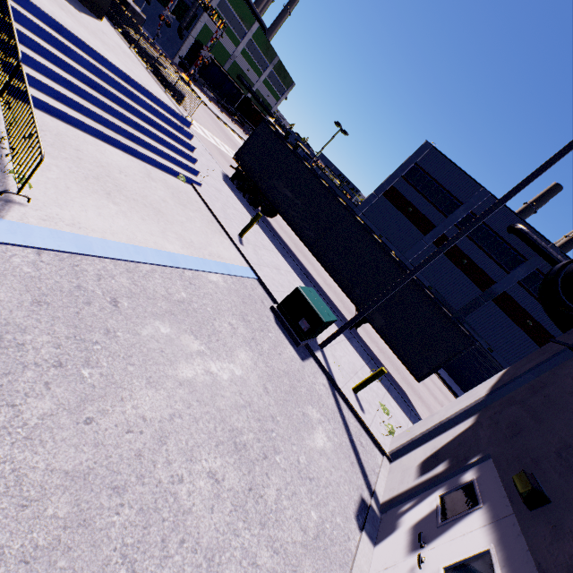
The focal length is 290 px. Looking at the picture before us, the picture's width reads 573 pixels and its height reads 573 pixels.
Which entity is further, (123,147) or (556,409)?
(123,147)

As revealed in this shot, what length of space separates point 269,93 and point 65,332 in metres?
74.9

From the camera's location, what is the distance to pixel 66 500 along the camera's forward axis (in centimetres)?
268

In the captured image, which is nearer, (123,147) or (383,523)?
(383,523)

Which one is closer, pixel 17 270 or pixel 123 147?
pixel 17 270

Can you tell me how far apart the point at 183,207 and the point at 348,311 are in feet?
37.7

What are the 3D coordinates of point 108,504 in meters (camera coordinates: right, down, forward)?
(-1.79, 2.19, 2.88)

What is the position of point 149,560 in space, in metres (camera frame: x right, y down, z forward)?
(-1.34, 2.69, 2.82)

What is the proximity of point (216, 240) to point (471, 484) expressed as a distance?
862 centimetres

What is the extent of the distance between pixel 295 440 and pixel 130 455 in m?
3.19

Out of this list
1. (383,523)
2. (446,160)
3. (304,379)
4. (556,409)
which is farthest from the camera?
(446,160)

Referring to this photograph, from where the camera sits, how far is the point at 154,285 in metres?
5.70

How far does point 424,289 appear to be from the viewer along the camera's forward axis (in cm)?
1201

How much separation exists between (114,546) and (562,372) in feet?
26.3

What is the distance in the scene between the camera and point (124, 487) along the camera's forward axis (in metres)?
3.08

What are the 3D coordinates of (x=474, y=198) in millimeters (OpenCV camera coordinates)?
(19201, -9028, 29328)

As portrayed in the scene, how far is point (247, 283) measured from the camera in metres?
9.02

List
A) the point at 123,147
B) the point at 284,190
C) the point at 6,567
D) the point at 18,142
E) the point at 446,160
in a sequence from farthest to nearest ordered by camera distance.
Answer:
the point at 446,160, the point at 284,190, the point at 123,147, the point at 18,142, the point at 6,567

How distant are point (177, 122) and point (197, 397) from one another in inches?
442

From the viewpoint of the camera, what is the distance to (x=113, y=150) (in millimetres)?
8375

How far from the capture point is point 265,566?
3.58 meters

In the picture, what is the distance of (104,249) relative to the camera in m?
5.28

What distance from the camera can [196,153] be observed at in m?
15.3
